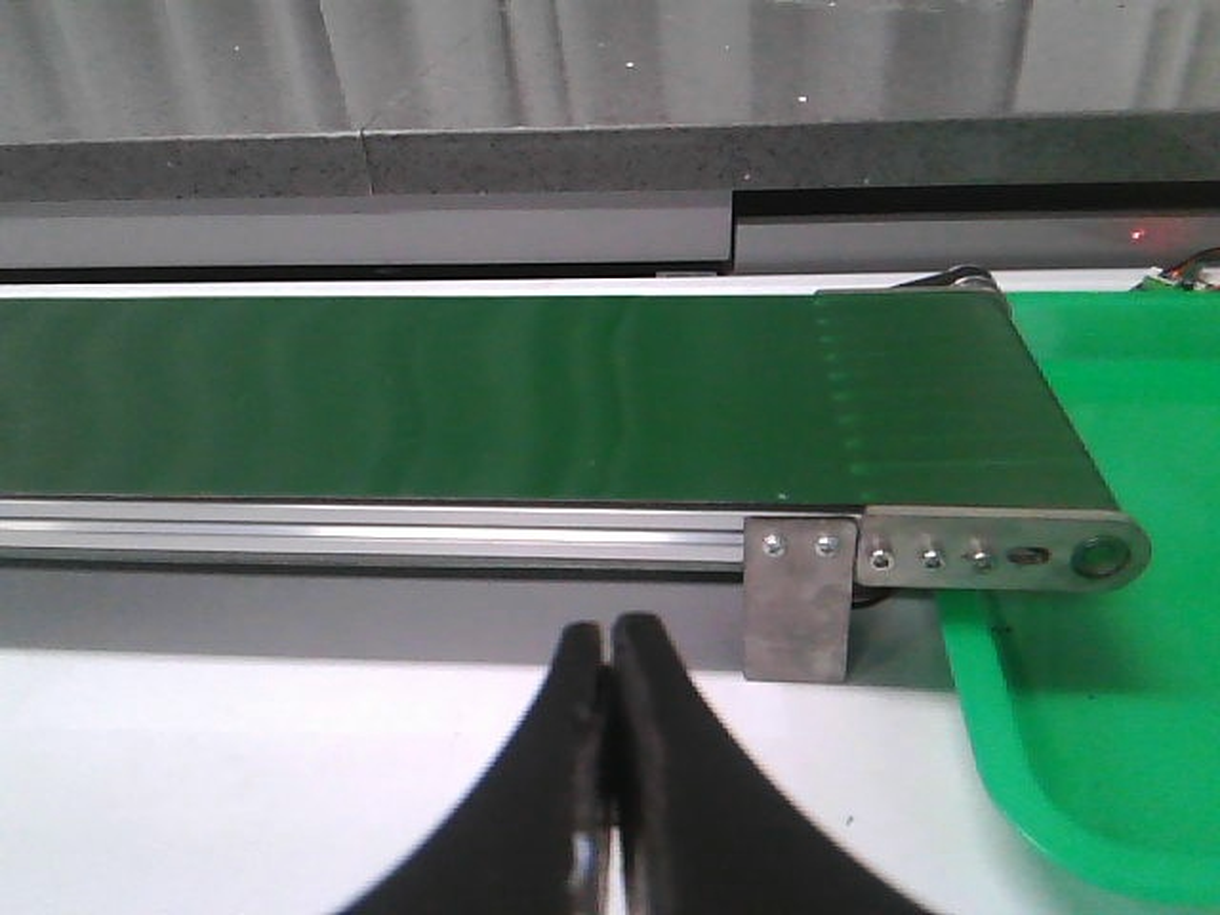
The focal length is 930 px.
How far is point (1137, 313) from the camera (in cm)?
46.8
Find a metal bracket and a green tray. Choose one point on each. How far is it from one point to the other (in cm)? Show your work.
Metal bracket: at (797, 557), depth ≈ 28.7 cm
Green tray: at (1091, 694), depth ≈ 30.0 cm
Offset in the image plane ≈ 10.6 cm
Depth offset = 30.0 - 28.7 = 1.3 cm
Straight-line distance = sqrt(offset in the image plane^2 + depth offset^2) = sqrt(10.6^2 + 1.3^2) = 10.7 cm
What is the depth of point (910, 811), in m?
0.274
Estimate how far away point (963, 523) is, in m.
0.273
